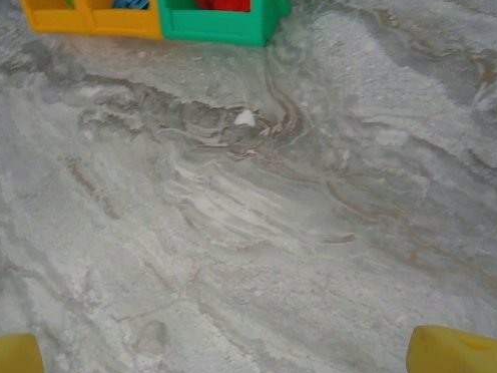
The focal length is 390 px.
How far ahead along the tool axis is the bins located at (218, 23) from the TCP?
~34.3 cm
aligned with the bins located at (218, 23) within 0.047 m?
No
